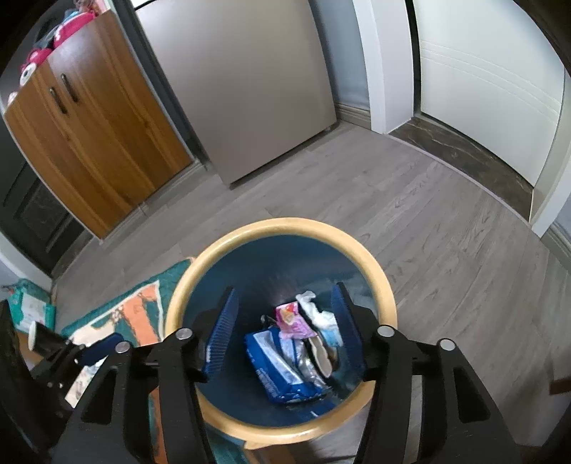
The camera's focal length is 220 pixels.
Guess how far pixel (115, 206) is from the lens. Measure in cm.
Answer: 74.6 cm.
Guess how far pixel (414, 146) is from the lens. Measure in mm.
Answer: I'd estimate 705 mm.
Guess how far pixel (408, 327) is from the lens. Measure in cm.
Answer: Approximately 38.4 cm.
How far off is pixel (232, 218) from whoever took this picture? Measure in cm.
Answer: Looks like 71.0 cm.
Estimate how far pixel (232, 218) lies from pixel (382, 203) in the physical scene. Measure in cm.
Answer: Roughly 47.1 cm.
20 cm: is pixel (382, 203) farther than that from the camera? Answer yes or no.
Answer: Yes
